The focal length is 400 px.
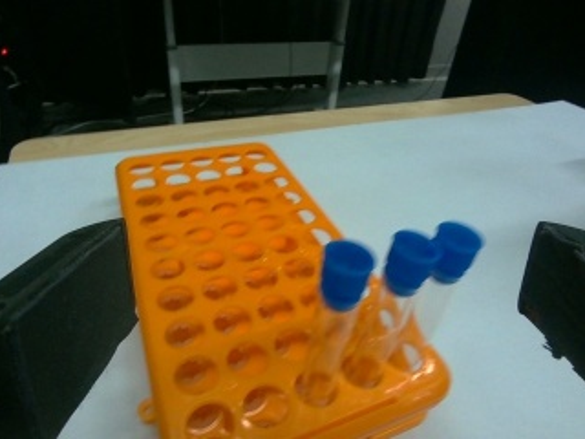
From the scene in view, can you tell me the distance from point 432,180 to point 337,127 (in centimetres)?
18.3

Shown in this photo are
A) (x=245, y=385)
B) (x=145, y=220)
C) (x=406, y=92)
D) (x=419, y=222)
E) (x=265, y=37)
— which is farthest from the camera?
(x=406, y=92)

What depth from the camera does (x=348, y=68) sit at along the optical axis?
2415mm

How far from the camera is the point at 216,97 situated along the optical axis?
2190mm

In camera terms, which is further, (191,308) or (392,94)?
(392,94)

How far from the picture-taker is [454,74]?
1547 mm

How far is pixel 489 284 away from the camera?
29.4cm

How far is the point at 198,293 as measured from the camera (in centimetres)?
20.1

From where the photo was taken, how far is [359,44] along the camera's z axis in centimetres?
234.9

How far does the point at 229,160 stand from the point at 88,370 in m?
0.267

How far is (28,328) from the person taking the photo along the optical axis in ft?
0.186

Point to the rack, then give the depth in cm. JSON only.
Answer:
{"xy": [212, 266], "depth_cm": 22.2}

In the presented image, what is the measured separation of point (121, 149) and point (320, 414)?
0.388 meters

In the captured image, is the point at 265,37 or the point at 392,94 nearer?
the point at 265,37

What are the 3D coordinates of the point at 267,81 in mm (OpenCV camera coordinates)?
(-143, -794, 2282)

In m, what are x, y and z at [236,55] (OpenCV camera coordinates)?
(-0.243, -0.711, 1.719)

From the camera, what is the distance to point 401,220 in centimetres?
35.2

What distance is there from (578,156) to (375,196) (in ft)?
0.987
